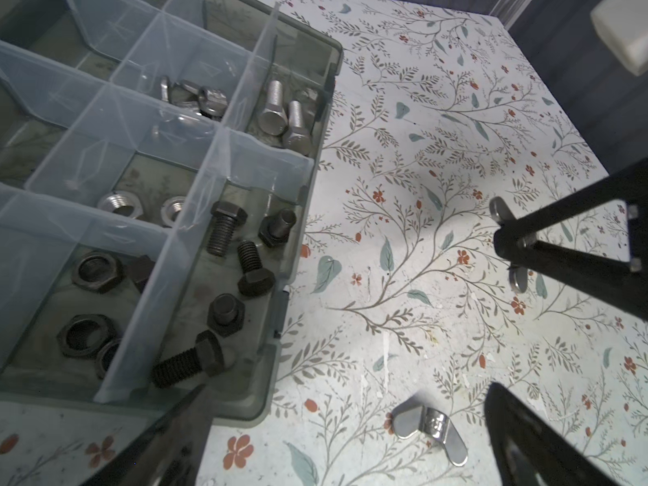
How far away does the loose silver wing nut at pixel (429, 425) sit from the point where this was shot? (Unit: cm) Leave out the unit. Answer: 18.8
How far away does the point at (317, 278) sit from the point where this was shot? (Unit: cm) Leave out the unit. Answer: 22.2
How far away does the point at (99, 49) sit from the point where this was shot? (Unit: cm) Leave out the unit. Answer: 23.8
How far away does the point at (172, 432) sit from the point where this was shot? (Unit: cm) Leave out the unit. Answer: 7.7
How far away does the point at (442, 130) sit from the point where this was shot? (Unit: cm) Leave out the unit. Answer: 34.2
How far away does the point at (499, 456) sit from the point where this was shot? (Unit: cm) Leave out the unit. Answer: 8.1
